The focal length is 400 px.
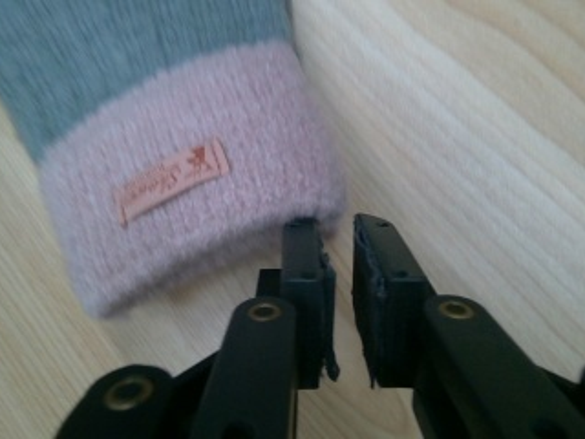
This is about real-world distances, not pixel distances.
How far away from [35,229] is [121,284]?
0.212ft

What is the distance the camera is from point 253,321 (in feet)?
0.22

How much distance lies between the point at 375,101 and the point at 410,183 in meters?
0.03

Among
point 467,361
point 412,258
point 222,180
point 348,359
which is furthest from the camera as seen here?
point 348,359

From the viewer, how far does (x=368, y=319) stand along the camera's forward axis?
0.08 metres

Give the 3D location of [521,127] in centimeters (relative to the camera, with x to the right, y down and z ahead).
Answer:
(7.7, -3.1, 13.1)

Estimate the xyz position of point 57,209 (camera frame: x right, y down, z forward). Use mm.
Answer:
(-65, -3, 111)

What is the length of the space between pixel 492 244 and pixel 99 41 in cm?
14.5

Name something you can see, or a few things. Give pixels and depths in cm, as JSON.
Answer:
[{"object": "small orange label", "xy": [170, 180], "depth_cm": 10.3}]

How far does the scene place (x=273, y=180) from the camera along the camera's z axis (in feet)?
0.34

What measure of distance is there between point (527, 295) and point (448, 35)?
0.09 metres

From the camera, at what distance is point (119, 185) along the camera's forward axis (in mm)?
106

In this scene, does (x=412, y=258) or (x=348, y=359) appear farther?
(x=348, y=359)

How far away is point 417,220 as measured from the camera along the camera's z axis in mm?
130

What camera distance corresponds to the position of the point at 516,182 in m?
0.13

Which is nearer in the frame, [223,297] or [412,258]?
[412,258]

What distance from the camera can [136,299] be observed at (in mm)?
106

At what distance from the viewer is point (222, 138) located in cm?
10.8
